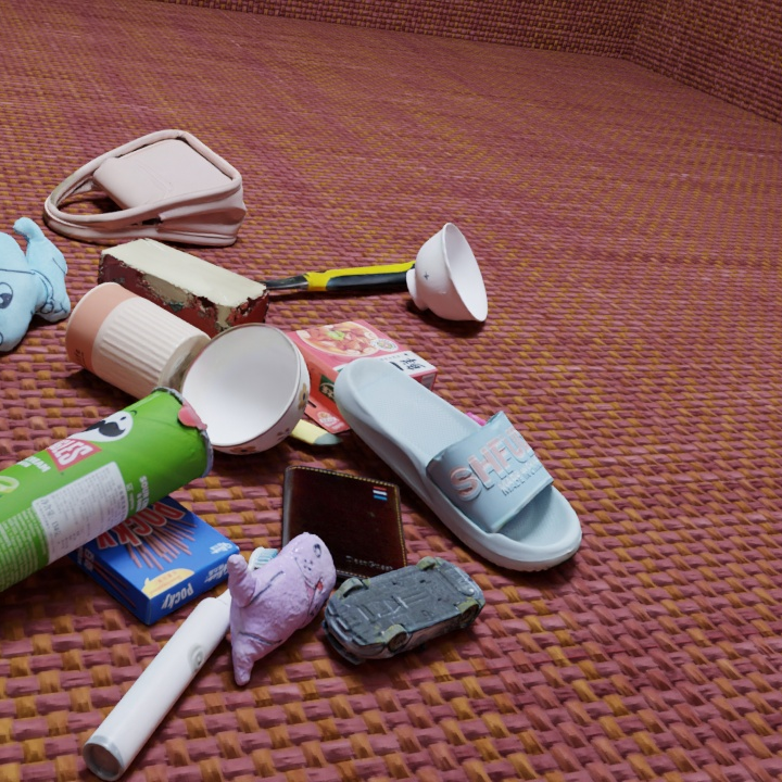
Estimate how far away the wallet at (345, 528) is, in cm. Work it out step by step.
Edges: (281, 522), (401, 522)
Real size across the view ≈ 9.1 cm
Size in the image = 401 - 281 = 120 px
Focal length ≈ 1000 px
Depth = focal length · real size / size in the image = 1000 · 9.1 / 120 = 75.8 cm
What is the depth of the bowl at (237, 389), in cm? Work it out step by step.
Edges: (246, 324), (246, 454)
Real size across the view ≈ 11.0 cm
Size in the image = 454 - 324 = 130 px
Depth = focal length · real size / size in the image = 1000 · 11.0 / 130 = 84.6 cm
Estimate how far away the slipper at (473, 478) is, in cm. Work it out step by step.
Edges: (364, 358), (561, 562)
Real size across the view ≈ 23.1 cm
Size in the image = √((561 - 364)² + (562 - 358)²) = 284 px
Depth = focal length · real size / size in the image = 1000 · 23.1 / 284 = 81.3 cm
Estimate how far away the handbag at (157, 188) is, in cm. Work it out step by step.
Edges: (44, 202), (246, 208)
Real size across the view ≈ 24.9 cm
Size in the image = √((246 - 44)² + (208 - 202)²) = 202 px
Depth = focal length · real size / size in the image = 1000 · 24.9 / 202 = 123.3 cm
